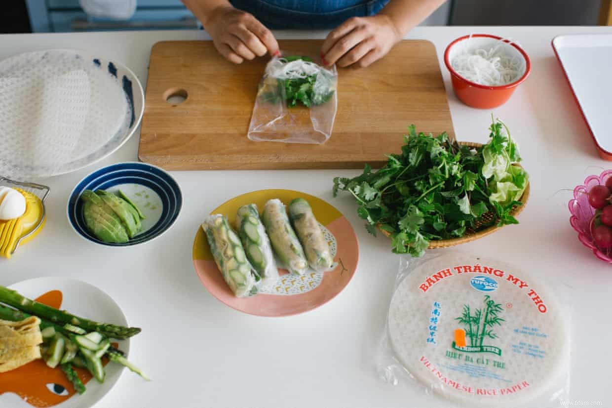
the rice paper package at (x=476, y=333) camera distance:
1010 millimeters
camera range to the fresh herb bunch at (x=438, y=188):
1074 millimeters
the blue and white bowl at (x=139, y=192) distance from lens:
1158 millimeters
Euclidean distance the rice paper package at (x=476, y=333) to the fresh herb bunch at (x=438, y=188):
192 millimeters
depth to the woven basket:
1097 millimeters
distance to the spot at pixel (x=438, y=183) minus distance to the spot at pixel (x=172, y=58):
-278 millimeters
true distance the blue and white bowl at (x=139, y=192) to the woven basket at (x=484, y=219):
476 millimeters
